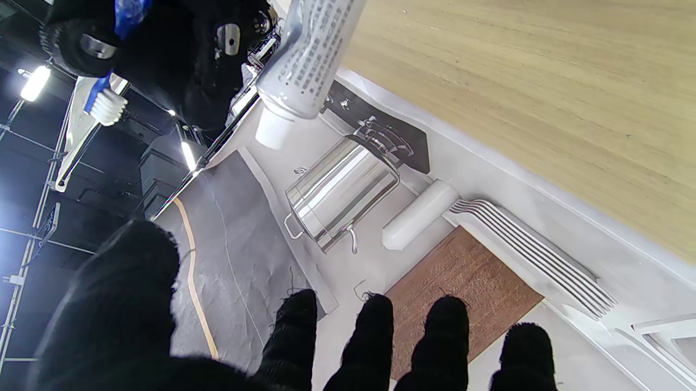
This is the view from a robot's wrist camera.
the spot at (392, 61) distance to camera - 55.1 centimetres
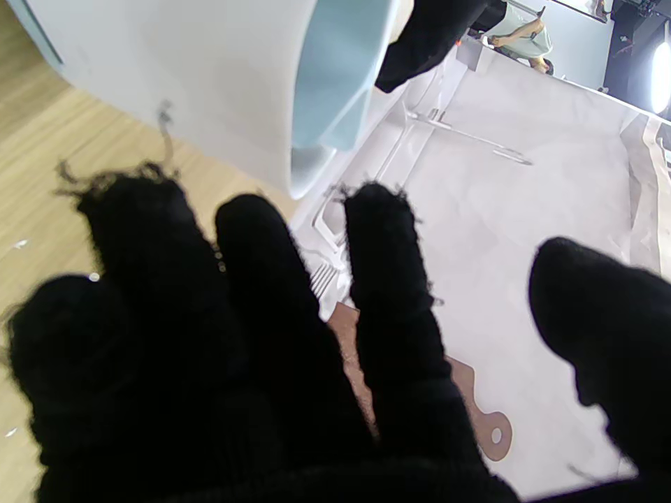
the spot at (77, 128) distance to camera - 18.5 centimetres
